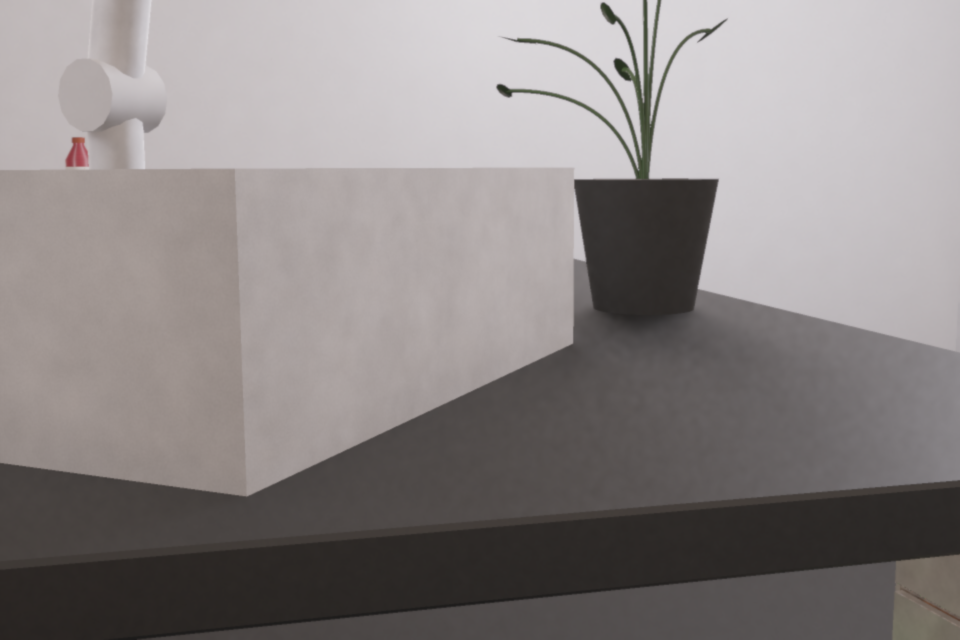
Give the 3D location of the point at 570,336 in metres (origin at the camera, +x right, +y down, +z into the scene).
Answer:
(0.062, 0.011, 0.739)

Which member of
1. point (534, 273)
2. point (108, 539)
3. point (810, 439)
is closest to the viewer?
point (108, 539)

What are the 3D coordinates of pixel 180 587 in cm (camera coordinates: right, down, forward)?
(-9.6, 8.6, 34.7)

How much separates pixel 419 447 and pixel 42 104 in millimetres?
3365

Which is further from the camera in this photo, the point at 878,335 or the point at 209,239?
the point at 878,335

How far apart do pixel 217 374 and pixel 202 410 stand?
16 millimetres

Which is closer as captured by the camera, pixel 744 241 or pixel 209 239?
pixel 209 239

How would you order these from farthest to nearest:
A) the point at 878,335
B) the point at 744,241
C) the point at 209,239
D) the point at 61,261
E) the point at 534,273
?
the point at 744,241 → the point at 878,335 → the point at 534,273 → the point at 61,261 → the point at 209,239

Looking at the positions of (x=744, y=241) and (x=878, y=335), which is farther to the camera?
(x=744, y=241)

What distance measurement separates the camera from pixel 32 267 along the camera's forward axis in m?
0.426

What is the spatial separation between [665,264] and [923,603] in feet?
2.494

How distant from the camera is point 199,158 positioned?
361.5 cm

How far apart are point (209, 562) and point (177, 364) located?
87 millimetres

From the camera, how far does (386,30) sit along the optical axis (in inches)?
147.45

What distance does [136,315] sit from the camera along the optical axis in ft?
1.341

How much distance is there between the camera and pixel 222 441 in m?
0.400

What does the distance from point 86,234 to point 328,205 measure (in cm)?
9.4

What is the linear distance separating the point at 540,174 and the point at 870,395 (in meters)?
0.235

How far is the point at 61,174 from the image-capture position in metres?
0.414

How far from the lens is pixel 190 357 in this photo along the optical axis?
401 millimetres

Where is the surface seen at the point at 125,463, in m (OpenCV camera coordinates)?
(-0.138, 0.056, 0.420)

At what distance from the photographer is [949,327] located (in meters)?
4.626

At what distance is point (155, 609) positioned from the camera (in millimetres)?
346
